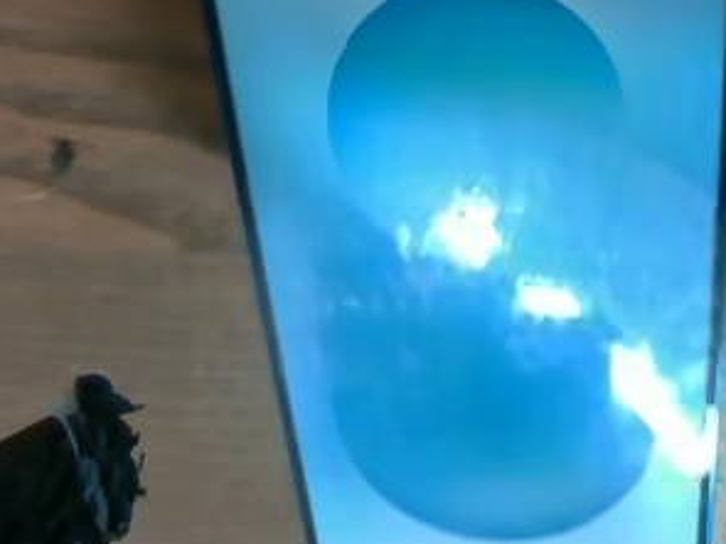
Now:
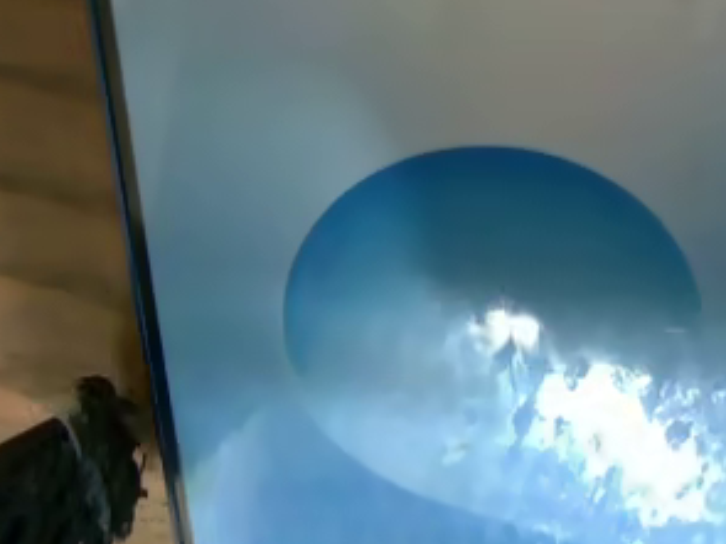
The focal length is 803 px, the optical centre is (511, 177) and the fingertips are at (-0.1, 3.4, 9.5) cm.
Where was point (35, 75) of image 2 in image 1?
out of view
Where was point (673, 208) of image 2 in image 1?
[591, 11]
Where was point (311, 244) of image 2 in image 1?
[344, 61]
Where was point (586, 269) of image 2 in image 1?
[538, 66]
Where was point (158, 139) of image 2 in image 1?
out of view
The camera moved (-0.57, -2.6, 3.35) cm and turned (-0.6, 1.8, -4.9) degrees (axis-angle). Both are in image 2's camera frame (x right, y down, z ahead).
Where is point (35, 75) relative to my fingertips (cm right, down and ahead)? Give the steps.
Same point in image 1: out of view, so can't triangulate
Estimated depth ≈ 8.2 cm
Right of the camera = (x - centre x) · depth / focal length = (35 - 511) · 8.2 / 803 = -4.9 cm
Down from the camera = (y - centre y) · depth / focal length = (75 - 177) · 8.2 / 803 = -1.0 cm
Offset = (right, down, depth) - fingertips = (-4.9, -1.0, 8.2) - (-0.1, 3.4, 9.5) = (-4.8, -4.4, -1.3) cm
Between the fingers? no
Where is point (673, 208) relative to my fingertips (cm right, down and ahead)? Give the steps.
Same point in image 1: (591, 11)
Lens distortion: small
Corrected for the turn = (591, 11) rotated by (0.6, -1.8, 4.9) degrees = (580, 9)
Disparity in y = 9 - 208 = -199 px
Pixels from centre = 9 - 177 = -168 px
Depth = (focal length · move down - pixels from centre · move ahead) / disparity = (803 · (-2.6) - (-168) · 3.35) / (-199) = (-2087.8 - (-562.8)) / (-199) = -1525 / (-199) = 7.7 cm
Right of the camera = (x - centre x) · depth / focal length = (673 - 511) · 7.7 / 803 = 1.6 cm
Down from the camera = (y - centre y) · depth / focal length = (208 - 177) · 7.7 / 803 = 0.3 cm
Offset = (right, down, depth) - fingertips = (1.6, 0.3, 7.7) - (-0.1, 3.4, 9.5) = (1.7, -3.1, -1.8) cm
Between the fingers? no
